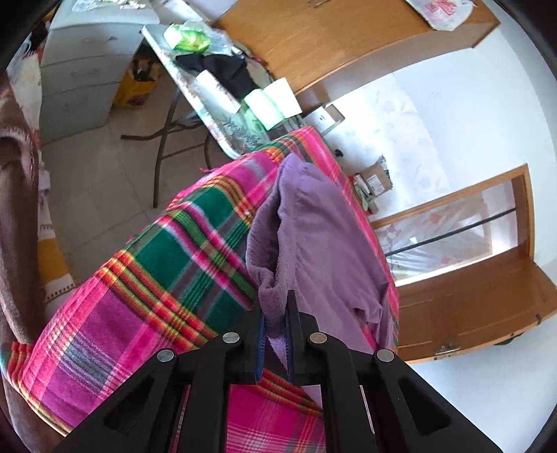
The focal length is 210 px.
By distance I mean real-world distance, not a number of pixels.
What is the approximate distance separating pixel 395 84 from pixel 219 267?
1.60 meters

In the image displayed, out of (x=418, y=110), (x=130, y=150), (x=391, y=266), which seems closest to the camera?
(x=130, y=150)

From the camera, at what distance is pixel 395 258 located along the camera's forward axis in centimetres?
187.4

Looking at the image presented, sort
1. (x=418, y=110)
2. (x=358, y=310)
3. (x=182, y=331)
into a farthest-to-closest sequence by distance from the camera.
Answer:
(x=418, y=110) > (x=358, y=310) > (x=182, y=331)

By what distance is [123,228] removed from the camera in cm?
69.1

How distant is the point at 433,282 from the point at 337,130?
1612 mm

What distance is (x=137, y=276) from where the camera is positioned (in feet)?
0.43

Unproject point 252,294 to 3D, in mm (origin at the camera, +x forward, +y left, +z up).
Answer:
(214, 26, -56)

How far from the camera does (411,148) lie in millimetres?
1182

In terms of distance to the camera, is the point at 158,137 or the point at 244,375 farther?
the point at 158,137

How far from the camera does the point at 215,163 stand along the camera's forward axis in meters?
1.08

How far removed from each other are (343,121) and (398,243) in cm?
119.9

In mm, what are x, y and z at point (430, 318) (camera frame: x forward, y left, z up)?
(1246, -1156, -595)

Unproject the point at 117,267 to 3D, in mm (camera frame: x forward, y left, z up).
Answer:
(122, 115, -20)

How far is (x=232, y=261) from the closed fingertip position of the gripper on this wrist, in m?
0.09

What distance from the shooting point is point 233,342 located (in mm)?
75

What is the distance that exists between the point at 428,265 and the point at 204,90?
2.20 meters

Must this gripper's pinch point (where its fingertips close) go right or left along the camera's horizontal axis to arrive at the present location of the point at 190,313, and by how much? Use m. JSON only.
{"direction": "left", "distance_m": 0.070}

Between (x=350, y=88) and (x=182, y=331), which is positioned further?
(x=350, y=88)

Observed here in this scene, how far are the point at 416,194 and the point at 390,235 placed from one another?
57.1 cm

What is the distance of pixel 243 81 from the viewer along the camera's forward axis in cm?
53.4

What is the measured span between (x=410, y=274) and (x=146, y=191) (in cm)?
226.0

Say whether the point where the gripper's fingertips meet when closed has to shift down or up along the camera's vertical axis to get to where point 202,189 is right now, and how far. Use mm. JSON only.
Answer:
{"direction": "up", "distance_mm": 86}

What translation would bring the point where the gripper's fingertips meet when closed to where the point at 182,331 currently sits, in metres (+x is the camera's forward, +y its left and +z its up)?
(0.016, 0.074, -0.037)

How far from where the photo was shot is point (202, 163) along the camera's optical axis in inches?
41.06

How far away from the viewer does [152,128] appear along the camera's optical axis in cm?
87.4

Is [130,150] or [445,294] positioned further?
[445,294]
